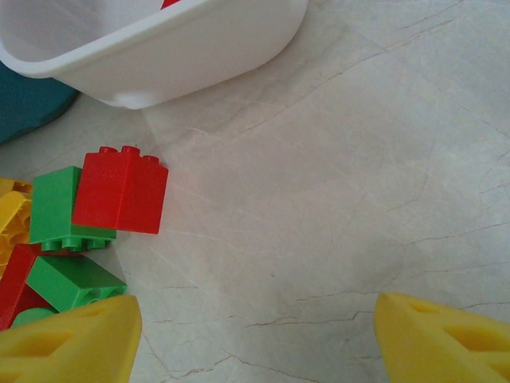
[request] Does the red lego at (123,185) have a width larger than 0.81 inches? True or false?
[reply] true
[request] Let me check the distance from the green lego at (52,229) to the red lego at (123,185). Round it. Tell me briefly.
[reply] 2 inches or so.
[request] What's the distance to the white container at (133,55) from the camera position? Round it. Tell me briefly.
[reply] Approximately 5 inches.
